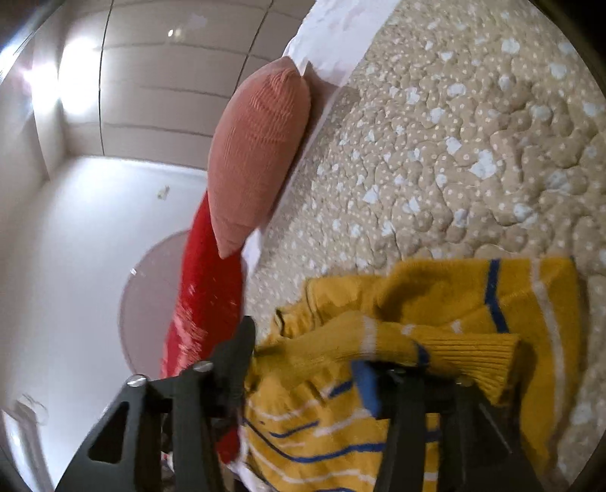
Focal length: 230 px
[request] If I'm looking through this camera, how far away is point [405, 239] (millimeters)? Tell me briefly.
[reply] Approximately 151 mm.
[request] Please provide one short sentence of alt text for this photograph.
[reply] A robotic gripper is positioned over a striped yellow garment on a quilted, heart-patterned cover, with cushions in the background.
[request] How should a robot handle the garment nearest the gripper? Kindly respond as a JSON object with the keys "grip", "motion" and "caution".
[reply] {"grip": "Pinch a fold of the fabric gently but securely between the jaws.", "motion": "Lift slowly and smoothly so that the fabric can hang freely.", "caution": "Avoid snagging the knit or catching the bedding beneath it."}
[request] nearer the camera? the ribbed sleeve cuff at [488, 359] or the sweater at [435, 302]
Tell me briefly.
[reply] Going with the ribbed sleeve cuff.
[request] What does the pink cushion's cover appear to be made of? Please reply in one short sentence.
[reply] It appears to be made of a soft, ribbed fabric resembling corduroy.
